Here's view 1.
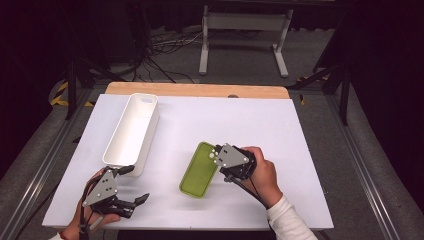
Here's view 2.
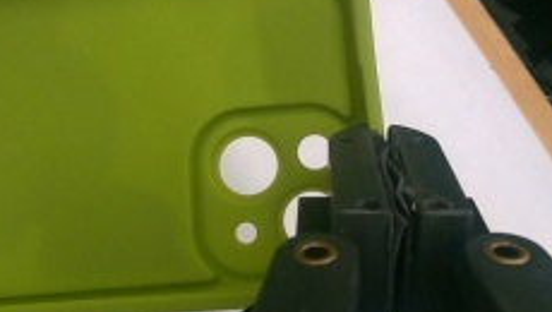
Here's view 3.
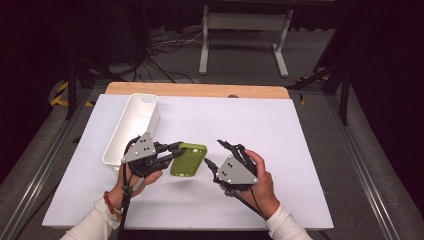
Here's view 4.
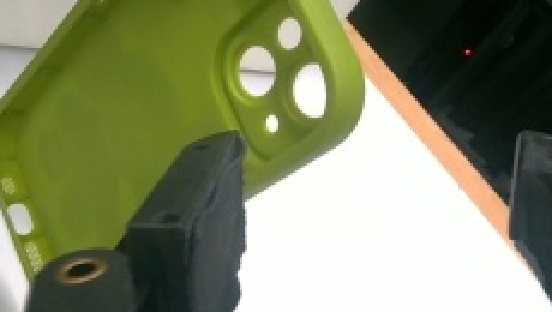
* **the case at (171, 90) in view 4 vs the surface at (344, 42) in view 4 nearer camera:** The surface at (344, 42) in view 4.
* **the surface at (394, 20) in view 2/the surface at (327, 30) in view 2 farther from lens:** The surface at (394, 20) in view 2.
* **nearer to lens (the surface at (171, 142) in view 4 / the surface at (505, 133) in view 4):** The surface at (171, 142) in view 4.
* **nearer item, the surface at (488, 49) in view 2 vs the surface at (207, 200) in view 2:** The surface at (207, 200) in view 2.
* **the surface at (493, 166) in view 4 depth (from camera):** 2.09m.
